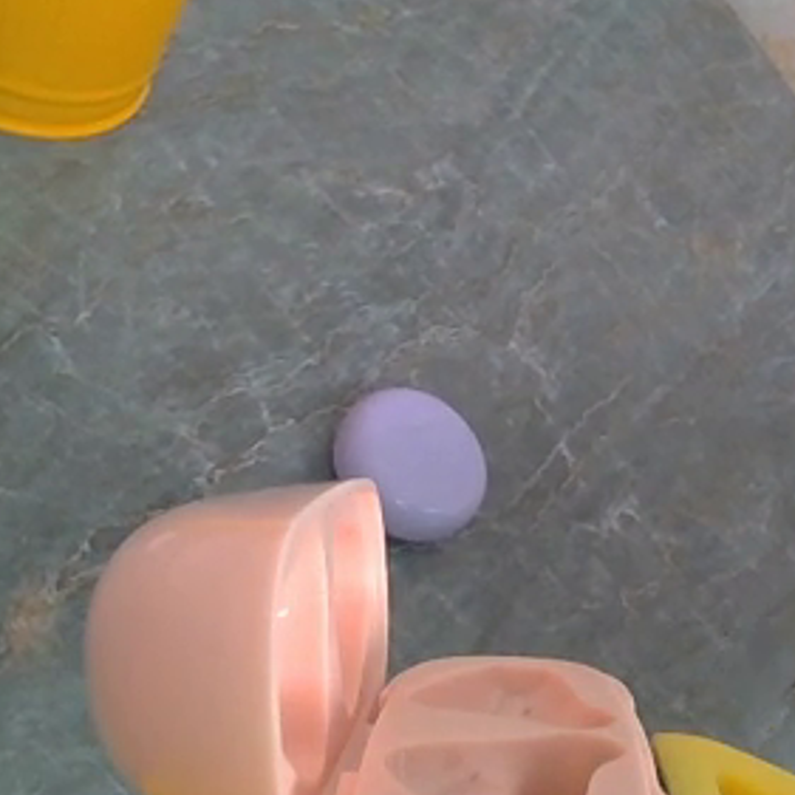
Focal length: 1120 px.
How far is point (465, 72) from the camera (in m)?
0.50
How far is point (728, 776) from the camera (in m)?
0.08
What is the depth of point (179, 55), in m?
0.40
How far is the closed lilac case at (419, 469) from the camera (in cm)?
33.5
